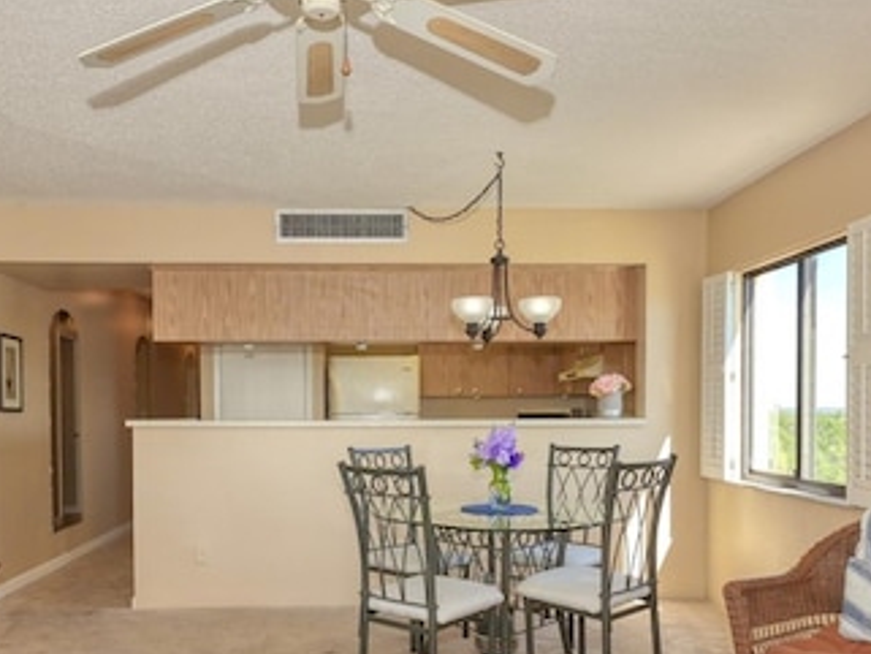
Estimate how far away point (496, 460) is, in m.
3.969
